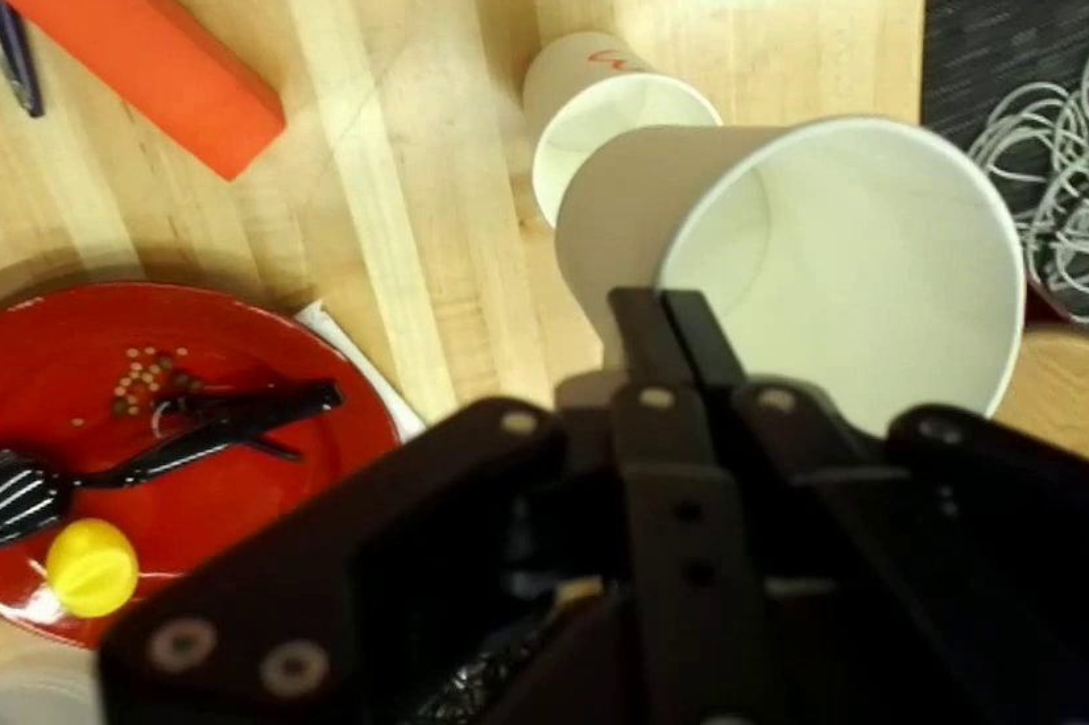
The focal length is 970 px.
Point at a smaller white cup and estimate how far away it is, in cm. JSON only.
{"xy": [584, 71], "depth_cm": 37.9}
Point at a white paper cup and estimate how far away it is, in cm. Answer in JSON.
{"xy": [865, 265], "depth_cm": 22.5}
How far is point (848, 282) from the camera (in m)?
0.229
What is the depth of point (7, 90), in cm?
42.0
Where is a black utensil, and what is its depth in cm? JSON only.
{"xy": [1, 509], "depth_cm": 49.5}
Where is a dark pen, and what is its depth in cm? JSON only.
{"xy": [12, 48], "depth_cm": 40.1}
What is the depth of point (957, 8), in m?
1.573
